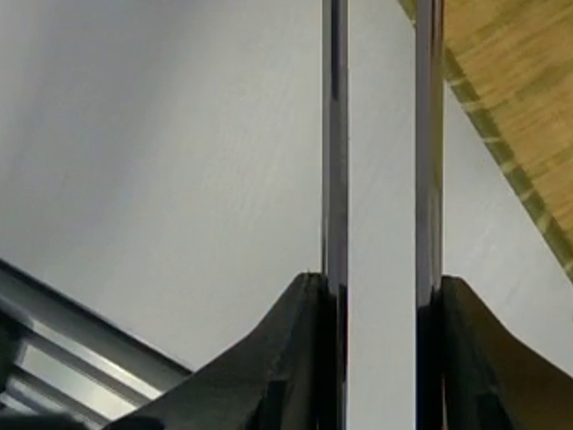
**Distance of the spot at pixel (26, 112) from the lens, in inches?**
16.5

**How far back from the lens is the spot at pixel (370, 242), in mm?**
372

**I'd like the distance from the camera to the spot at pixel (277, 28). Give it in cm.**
35.5

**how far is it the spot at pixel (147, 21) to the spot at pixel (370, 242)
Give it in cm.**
16.1

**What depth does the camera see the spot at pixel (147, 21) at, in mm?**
377

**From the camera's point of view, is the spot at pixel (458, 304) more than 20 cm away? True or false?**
False.

